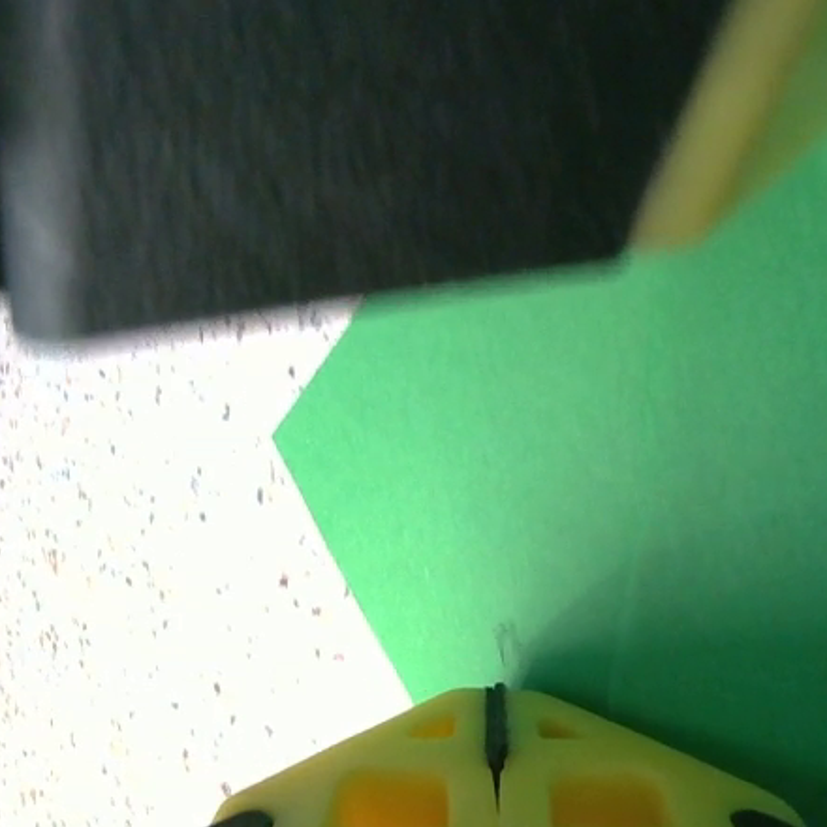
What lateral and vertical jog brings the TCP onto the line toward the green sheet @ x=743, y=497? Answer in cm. 2.5 cm to the right, then 3.5 cm up
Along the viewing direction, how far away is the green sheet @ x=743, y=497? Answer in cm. 7.6 cm
